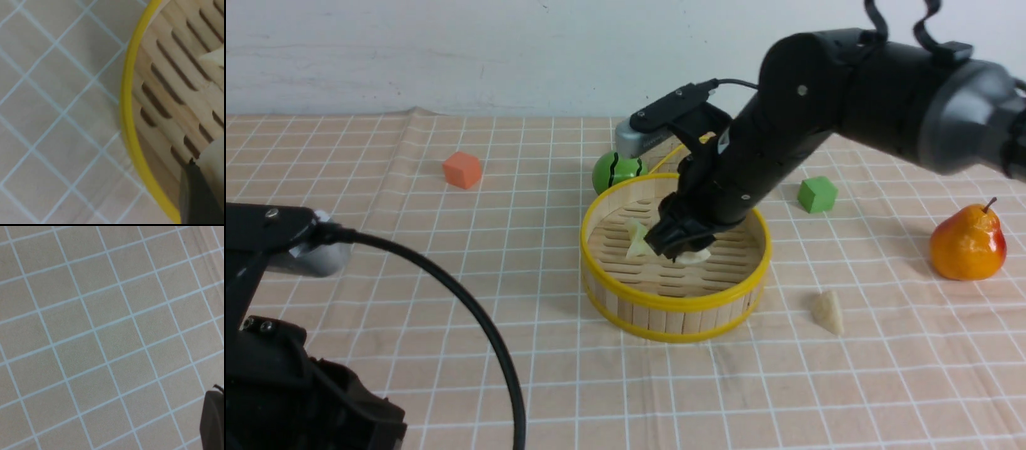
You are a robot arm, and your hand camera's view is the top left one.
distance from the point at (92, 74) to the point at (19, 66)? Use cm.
6.9cm

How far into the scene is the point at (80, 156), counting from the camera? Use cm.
25.6cm

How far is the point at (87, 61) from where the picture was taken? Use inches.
10.5in

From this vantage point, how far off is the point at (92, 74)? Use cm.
26.4cm

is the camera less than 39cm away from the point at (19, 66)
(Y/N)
Y

